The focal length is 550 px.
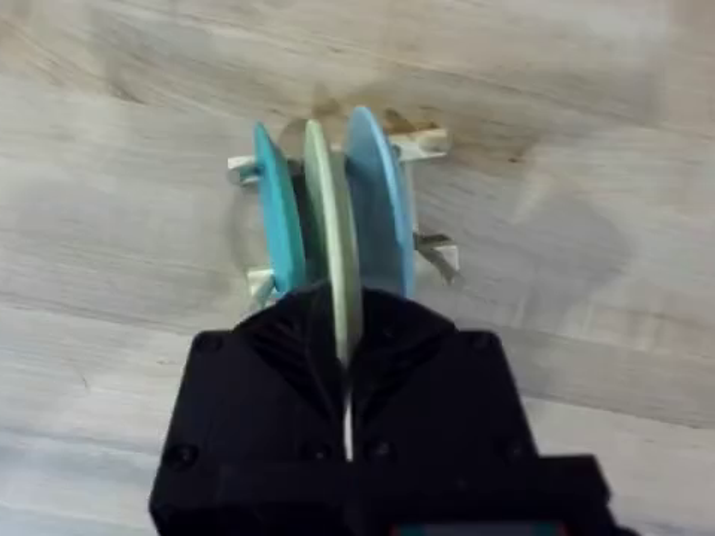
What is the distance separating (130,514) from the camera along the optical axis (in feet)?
1.219

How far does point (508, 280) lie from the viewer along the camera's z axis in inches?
13.64

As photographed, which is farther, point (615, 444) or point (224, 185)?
point (615, 444)

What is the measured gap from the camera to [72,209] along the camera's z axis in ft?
1.058

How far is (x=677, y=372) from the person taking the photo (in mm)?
367

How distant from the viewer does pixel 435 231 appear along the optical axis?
33.8 centimetres

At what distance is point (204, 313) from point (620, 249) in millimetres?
263

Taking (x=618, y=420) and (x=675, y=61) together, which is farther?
(x=618, y=420)

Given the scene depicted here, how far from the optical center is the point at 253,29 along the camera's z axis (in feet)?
0.999

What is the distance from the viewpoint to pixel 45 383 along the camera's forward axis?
347 millimetres

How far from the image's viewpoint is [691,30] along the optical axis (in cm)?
31.7

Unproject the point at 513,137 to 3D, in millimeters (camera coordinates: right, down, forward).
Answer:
(92, -78, 326)

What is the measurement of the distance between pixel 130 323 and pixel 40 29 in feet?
0.585

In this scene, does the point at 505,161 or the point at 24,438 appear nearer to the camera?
the point at 505,161

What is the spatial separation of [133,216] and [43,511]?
217 millimetres

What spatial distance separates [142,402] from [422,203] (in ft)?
0.726

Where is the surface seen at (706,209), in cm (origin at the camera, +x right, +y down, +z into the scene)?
(21.5, -3.7, 34.2)
